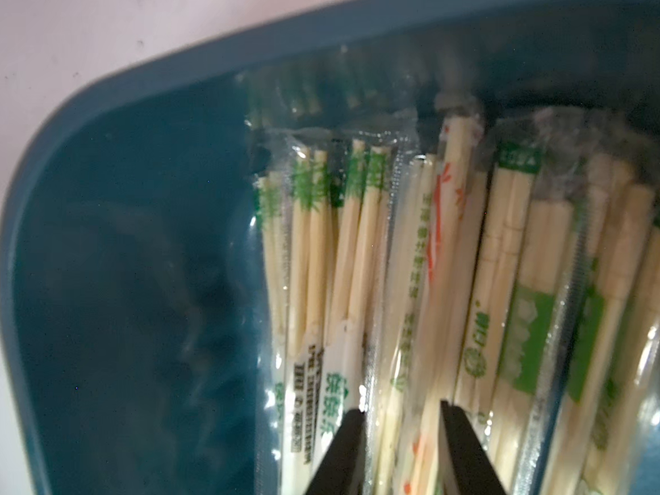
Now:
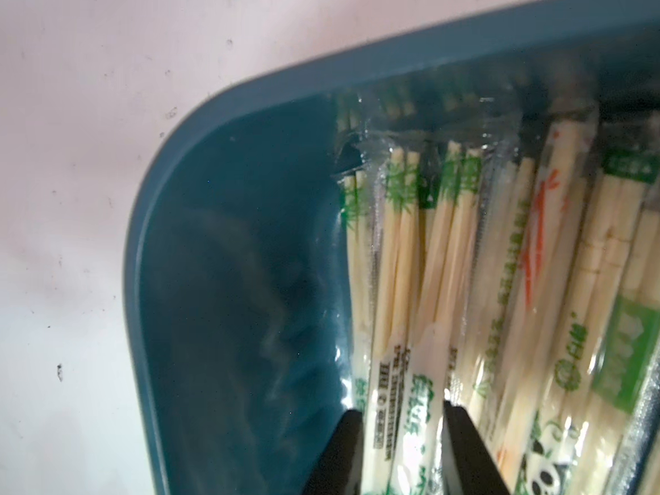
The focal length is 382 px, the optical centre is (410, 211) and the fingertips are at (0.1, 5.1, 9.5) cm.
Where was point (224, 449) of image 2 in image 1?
[139, 463]
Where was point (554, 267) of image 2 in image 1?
[457, 259]
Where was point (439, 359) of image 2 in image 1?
[352, 356]
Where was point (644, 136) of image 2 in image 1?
[530, 130]
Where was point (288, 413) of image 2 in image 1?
[209, 421]
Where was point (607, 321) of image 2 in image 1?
[507, 308]
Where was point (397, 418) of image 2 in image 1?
[315, 419]
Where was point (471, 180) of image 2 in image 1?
[375, 177]
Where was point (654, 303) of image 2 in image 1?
[546, 288]
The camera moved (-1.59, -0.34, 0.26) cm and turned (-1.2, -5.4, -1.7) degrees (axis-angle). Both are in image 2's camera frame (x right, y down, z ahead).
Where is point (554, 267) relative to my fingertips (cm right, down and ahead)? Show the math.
In image 1: (457, 259)
Lens distortion: small
Without the rotation = (457, 259) rotated by (1.2, 5.4, 1.7) degrees = (493, 254)
Parallax in x = 493 − 554 = -61 px
Pixels from centre = 493 − 410 = 83 px
Depth = (focal length × move right − pixels from centre × move ahead) / parallax = (382 × (-1.59) − 83 × 0.26) / (-61) = (-607.38 − 21.58) / (-61) = -628.96 / (-61) = 10.3 cm
Right of the camera = (x − centre x) × depth / focal length = (554 − 410) × 10.3 / 382 = 3.9 cm
Down from the camera = (y − centre y) × depth / focal length = (267 − 211) × 10.3 / 382 = 1.5 cm
From the fingertips = (right, down, depth) − fingertips = (3.9, 1.5, 10.3) − (0.1, 5.1, 9.5) = (3.8, -3.6, 0.8) cm
Between the fingers? no
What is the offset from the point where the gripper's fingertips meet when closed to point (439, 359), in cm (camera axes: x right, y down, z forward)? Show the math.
In image 1: (352, 356)
Lens distortion: small
Without the rotation = (352, 356) rotated by (1.2, 5.4, 1.7) degrees = (385, 344)
Parallax in x = 385 − 439 = -54 px
Pixels from centre = 385 − 410 = -25 px
Depth = (focal length × move right − pixels from centre × move ahead) / parallax = (382 × (-1.59) − (-25) × 0.26) / (-54) = (-607.38 − (-6.5)) / (-54) = -600.88 / (-54) = 11.1 cm
Right of the camera ≈ 0.8 cm
Down from the camera ≈ 4.0 cm
From the fingertips = (right, down, depth) − fingertips = (0.8, 4.0, 11.1) − (0.1, 5.1, 9.5) = (0.7, -1.1, 1.6) cm
Between the fingers? no
